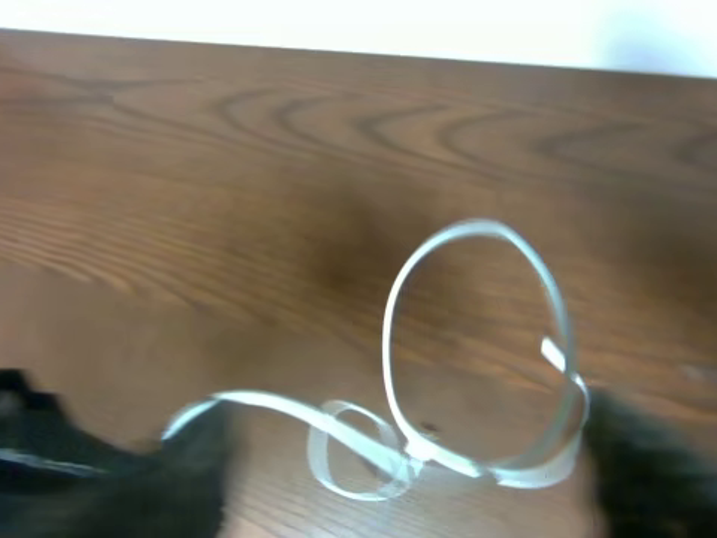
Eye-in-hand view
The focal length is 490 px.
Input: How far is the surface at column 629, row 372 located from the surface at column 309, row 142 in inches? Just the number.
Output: 16.1
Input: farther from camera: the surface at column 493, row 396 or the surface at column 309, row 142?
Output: surface at column 309, row 142
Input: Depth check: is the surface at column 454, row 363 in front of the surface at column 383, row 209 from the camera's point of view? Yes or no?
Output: yes
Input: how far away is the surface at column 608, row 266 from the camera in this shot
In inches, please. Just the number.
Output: 17.0
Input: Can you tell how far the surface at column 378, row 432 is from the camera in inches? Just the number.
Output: 17.2
